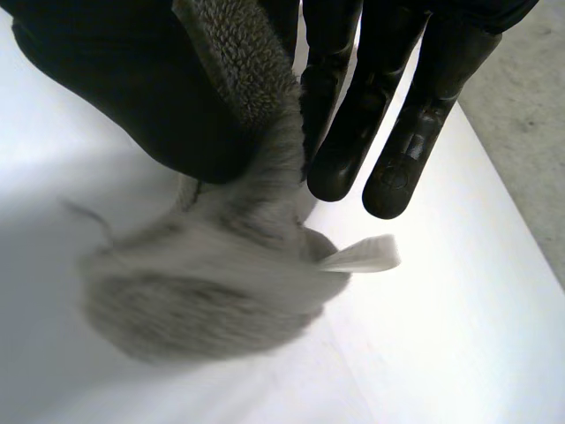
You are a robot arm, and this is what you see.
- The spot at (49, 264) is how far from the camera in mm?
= 148
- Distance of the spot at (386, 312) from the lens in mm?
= 259
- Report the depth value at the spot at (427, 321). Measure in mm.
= 286
